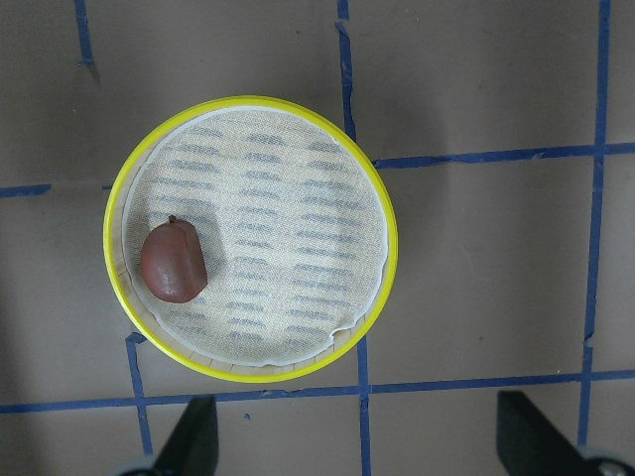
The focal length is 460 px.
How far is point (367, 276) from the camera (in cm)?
37.4
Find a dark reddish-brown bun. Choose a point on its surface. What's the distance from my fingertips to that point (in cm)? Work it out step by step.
Where the fingertips would meet: at (353, 404), depth ≈ 16.0 cm
Dark reddish-brown bun: at (174, 262), depth ≈ 34.9 cm
Forward = object depth − fingertip depth = 34.9 − 16.0 = 18.9 cm
Right of the fingertips ≈ -12.2 cm
Down from the fingertips ≈ -3.9 cm
Total distance = √(forward² + right² + down²) = √(18.9² + (-12.2)² + (-3.9)²) = 22.8 cm
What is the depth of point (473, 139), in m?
0.440
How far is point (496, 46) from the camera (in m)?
0.422
